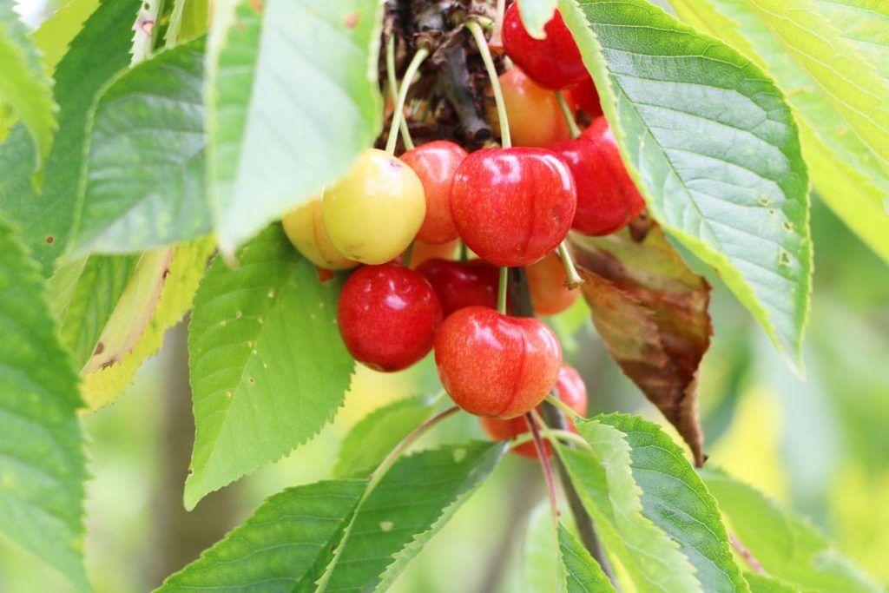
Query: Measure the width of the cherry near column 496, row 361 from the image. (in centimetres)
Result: 2.2 centimetres
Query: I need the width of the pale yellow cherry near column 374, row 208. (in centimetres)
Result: 1.8 centimetres
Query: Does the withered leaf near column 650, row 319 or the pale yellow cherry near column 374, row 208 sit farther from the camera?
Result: the withered leaf
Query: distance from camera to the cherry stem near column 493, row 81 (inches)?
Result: 10.4 inches
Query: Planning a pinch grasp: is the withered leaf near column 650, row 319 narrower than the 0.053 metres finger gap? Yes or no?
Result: yes
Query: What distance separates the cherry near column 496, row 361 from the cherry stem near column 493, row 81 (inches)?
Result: 2.0 inches
